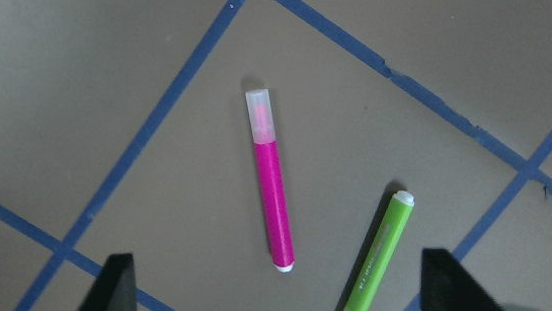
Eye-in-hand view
the pink pen offset from the gripper tips along pointing direction:
6.5 inches.
